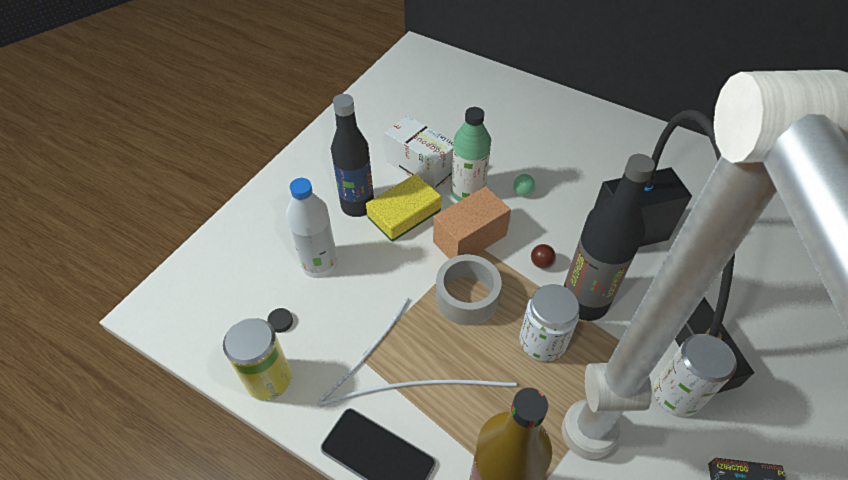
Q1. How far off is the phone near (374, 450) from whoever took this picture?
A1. It's 774 millimeters away.

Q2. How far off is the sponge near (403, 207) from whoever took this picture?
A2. It's 988 millimeters away.

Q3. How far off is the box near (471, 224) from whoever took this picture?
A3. It's 923 millimeters away.

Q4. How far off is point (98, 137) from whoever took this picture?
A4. It's 2171 millimeters away.

